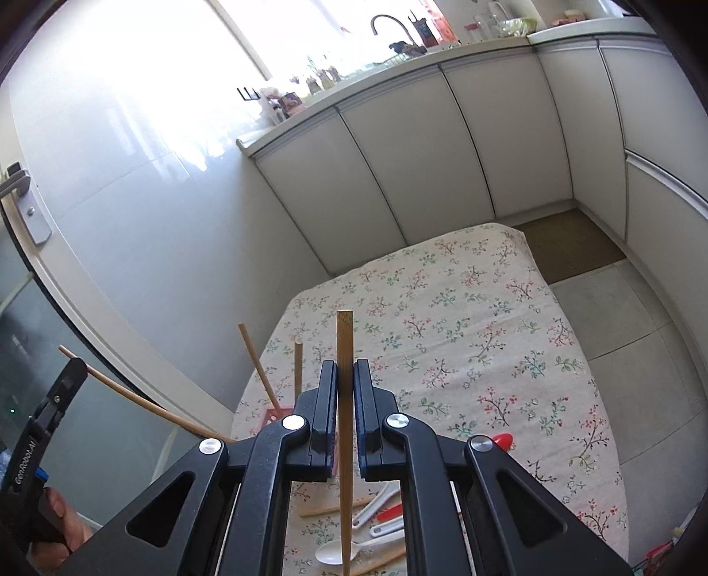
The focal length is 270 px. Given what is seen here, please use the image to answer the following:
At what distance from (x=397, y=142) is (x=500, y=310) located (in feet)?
2.439

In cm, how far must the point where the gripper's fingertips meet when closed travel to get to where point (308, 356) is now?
44.8

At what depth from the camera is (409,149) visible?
862 mm

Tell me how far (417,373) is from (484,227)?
391 mm

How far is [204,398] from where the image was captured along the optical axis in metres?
0.452

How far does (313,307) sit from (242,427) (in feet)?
1.122

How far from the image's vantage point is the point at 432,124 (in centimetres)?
77.9

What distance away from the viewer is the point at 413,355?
43.6 centimetres

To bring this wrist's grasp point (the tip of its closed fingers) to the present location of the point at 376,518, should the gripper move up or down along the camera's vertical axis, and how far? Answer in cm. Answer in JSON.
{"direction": "down", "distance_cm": 23.8}

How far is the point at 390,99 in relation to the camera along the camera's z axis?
0.746 meters

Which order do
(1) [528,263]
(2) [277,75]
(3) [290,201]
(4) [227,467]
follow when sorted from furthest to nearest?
(2) [277,75]
(3) [290,201]
(1) [528,263]
(4) [227,467]

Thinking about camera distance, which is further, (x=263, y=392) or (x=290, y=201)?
(x=290, y=201)

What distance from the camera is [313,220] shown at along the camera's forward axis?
1.136 metres

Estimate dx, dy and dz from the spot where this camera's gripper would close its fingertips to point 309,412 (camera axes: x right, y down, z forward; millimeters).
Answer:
(-14, 3, -40)

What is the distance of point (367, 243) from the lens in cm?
116.8

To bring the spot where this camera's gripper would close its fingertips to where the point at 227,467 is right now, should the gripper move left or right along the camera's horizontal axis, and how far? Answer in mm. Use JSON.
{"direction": "left", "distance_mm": 36}

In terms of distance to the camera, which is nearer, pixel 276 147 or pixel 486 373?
pixel 486 373

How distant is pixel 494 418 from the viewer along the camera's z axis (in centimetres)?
28.5

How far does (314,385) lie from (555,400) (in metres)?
0.404

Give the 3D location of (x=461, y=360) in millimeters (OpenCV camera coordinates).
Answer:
(175, 92, 380)

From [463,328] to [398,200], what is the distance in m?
0.732

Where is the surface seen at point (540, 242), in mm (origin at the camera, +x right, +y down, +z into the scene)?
(777, -230, 868)

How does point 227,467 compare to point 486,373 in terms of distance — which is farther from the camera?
point 486,373

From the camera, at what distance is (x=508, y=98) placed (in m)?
0.633

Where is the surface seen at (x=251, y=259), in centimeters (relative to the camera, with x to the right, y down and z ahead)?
(-31.6, -13.3, 86.2)

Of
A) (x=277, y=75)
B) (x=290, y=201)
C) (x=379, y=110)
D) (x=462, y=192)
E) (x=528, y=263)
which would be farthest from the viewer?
(x=277, y=75)

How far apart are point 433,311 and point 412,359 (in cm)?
10.5
